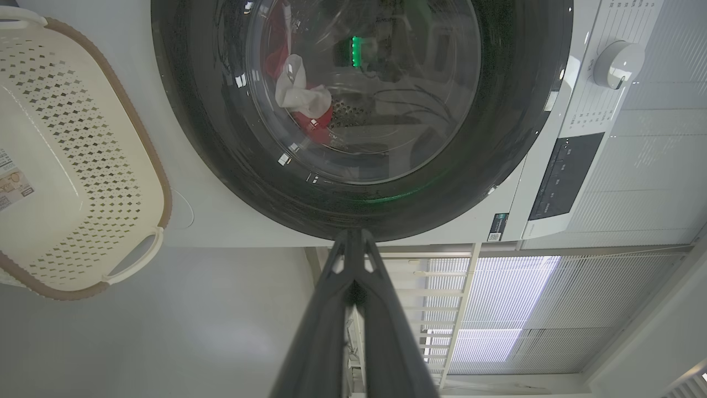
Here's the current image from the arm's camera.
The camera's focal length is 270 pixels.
### Which one is closer up, the point at (462,30) or the point at (341,183)?
point at (462,30)

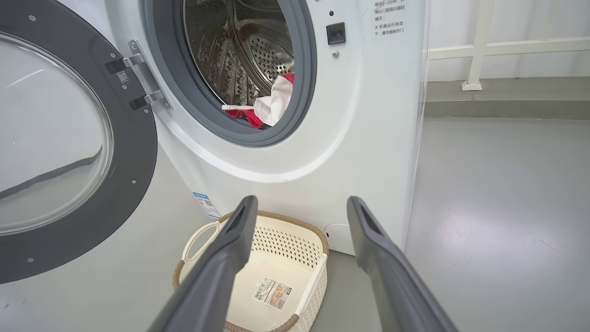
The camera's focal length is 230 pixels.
### Which one is closer up, the point at (37,243) or the point at (40,296)?
point at (37,243)

